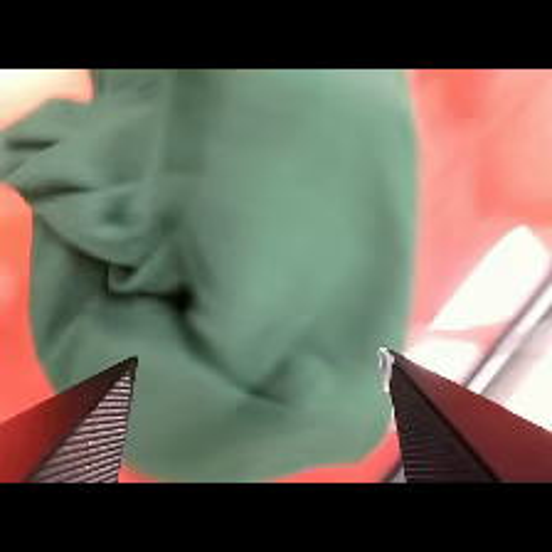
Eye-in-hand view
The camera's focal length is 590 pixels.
Input: Find the depth of pixel 107,225. Give it in centimeters. Just the number.
Output: 30
Input: Find the depth of pixel 319,422. Give it in centimeters. Just the number.
Output: 38
Input: Find the depth of pixel 432,314. Give it in centimeters. Just the number.
Output: 40
Input: Find the depth of pixel 158,250. Give it in centimeters. Just the number.
Output: 32
Input: Find the depth of pixel 484,380. Give it in centimeters. Just the number.
Output: 43
Input: Find the depth of pixel 50,146. Give it in centimeters. Just the number.
Output: 28
